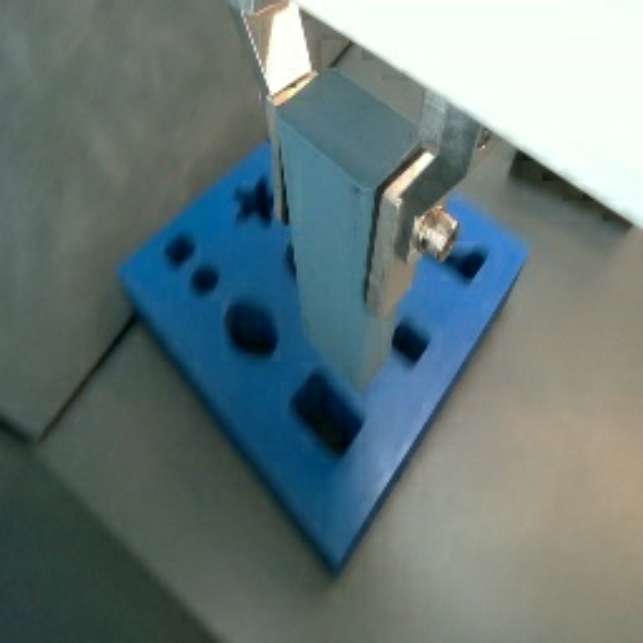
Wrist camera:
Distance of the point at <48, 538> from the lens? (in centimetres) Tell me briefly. The point at <48, 538> has a depth from the camera of 20.1 cm.
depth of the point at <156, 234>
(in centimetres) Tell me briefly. The range from the camera to the point at <156, 234> is 31.7 cm.
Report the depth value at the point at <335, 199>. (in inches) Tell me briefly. The point at <335, 199> appears at a camera distance of 4.9 in.
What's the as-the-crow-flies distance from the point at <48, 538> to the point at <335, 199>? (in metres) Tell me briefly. Between the point at <48, 538> and the point at <335, 199>, the distance is 0.198 m.
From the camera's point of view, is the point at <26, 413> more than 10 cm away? yes
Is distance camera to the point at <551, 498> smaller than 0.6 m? yes
